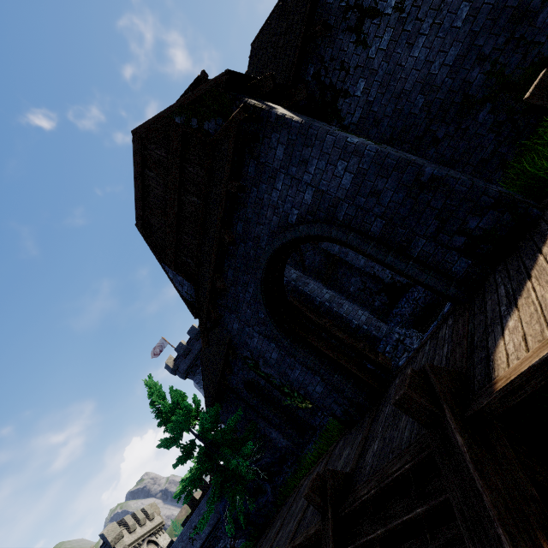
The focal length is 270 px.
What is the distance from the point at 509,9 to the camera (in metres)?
5.13

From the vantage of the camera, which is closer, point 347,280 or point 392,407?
point 392,407

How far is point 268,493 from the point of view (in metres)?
11.9

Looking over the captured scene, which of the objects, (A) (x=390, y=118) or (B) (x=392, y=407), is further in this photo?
(A) (x=390, y=118)

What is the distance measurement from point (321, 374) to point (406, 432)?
3.54 meters

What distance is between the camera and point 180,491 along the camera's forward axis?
12.3m

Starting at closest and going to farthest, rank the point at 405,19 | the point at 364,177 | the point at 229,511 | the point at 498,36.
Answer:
1. the point at 364,177
2. the point at 498,36
3. the point at 405,19
4. the point at 229,511

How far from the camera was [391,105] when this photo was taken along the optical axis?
6676 millimetres

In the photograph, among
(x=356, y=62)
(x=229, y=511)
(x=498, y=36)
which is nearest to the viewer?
(x=498, y=36)

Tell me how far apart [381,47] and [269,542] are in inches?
573

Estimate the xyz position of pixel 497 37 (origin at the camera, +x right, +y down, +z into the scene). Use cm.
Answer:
(435, -461, 534)

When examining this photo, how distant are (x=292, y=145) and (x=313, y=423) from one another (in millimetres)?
11889

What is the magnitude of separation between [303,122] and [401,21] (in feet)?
12.2

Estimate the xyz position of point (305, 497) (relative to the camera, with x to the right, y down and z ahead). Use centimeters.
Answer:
(51, 366, 450)

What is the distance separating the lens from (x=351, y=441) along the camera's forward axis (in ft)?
21.1

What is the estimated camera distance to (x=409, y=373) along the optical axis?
2.89m

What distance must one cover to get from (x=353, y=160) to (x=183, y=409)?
13.9 meters

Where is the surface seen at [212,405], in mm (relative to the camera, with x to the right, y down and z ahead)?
(-3704, 7952, 16578)

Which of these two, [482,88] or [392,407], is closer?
[392,407]

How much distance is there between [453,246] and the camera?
4391 mm

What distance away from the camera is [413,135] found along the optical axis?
21.9 feet

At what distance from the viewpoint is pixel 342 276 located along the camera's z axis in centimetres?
1538

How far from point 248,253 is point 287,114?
3.23 m
